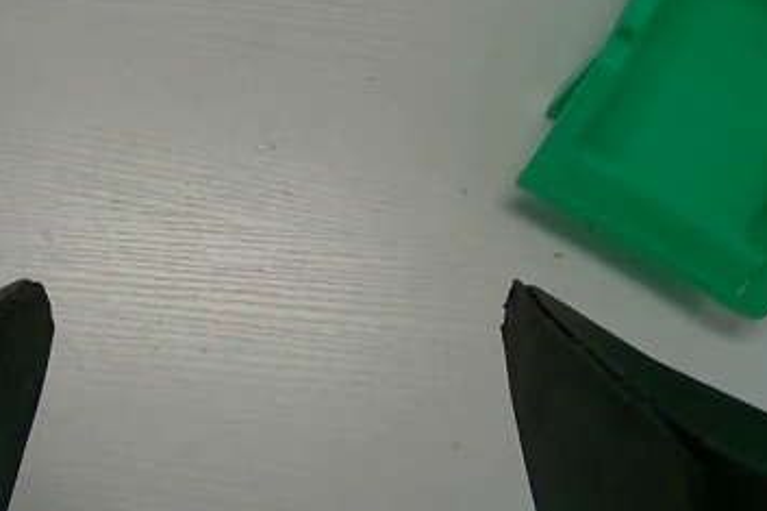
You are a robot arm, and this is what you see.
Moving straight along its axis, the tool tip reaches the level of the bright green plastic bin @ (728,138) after 8 in.
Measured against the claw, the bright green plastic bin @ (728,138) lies right.
